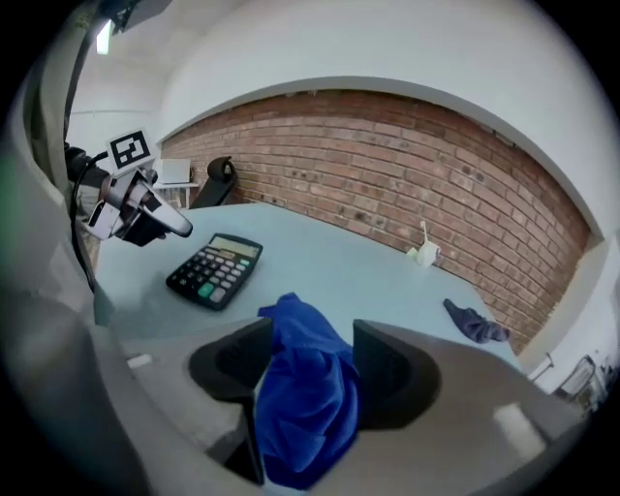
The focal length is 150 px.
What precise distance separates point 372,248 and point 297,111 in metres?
0.83

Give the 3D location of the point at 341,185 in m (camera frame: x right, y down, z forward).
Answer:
(0.149, -0.299, 0.662)

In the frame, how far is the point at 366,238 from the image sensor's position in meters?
0.66

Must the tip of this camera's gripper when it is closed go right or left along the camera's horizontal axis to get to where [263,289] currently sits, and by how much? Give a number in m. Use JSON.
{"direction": "left", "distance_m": 0.077}

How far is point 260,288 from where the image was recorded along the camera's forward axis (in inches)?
9.71

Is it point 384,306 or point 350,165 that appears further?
point 350,165

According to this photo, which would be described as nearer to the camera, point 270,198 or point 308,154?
point 308,154

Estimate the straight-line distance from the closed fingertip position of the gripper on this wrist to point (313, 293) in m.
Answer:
0.16

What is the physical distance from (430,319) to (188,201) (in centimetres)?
200.5

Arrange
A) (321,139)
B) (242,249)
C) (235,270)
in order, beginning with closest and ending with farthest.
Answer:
(235,270) → (242,249) → (321,139)

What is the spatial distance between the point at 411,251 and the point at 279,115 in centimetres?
103.4

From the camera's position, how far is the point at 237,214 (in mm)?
578

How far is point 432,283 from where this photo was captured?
0.40 metres

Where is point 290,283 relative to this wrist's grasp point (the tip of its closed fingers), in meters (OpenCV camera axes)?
(-0.032, 0.016, 0.171)

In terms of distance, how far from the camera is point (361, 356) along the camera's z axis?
0.248 feet

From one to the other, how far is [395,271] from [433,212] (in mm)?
352

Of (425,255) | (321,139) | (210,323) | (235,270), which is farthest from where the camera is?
(321,139)

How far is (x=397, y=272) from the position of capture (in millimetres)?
415

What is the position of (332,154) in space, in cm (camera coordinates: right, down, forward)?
(10.8, -45.3, 63.6)

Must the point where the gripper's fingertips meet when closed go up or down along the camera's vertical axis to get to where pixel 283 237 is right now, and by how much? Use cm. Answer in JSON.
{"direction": "up", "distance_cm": 8.6}

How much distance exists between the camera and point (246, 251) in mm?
266

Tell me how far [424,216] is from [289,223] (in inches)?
23.23

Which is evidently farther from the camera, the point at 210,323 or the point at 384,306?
the point at 384,306

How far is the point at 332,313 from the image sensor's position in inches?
9.07

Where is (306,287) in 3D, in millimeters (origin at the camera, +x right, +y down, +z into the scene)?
(-7, 77, 279)

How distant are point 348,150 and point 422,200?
1.313 ft

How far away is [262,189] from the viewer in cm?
88.8
